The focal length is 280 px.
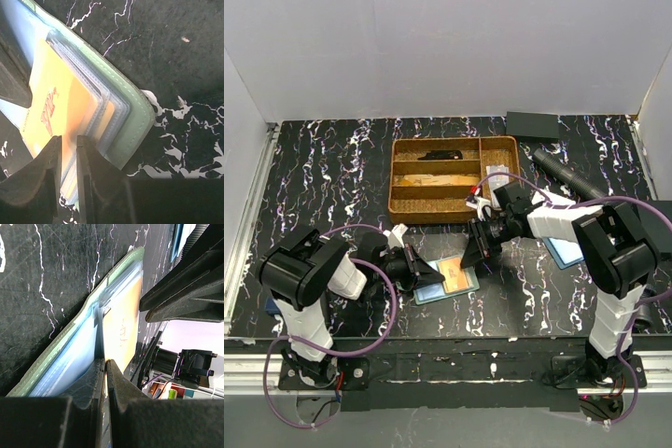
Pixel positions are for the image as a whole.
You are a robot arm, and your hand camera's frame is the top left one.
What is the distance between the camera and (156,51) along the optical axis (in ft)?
0.402

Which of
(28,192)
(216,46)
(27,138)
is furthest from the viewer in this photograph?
(27,138)

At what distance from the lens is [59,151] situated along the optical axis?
0.132m

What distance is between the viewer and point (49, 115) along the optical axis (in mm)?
168

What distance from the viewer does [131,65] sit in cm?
13.4

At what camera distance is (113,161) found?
0.150 meters

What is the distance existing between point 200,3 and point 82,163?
0.238 feet

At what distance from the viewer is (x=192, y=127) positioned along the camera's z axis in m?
0.122

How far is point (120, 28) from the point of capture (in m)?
0.131

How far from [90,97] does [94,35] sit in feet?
0.110

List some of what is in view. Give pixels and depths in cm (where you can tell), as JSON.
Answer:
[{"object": "clear pocket", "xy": [89, 87]}, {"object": "table", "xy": [216, 46], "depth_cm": 10.6}, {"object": "orange card", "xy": [54, 106], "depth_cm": 16.2}]

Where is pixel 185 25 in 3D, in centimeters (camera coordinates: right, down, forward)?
(2.8, -3.4, 11.1)

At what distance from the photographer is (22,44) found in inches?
6.99

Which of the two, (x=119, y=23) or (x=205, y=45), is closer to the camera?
(x=205, y=45)

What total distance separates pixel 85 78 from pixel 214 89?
0.061m

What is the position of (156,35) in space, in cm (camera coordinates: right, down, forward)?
(1.8, -3.3, 12.0)
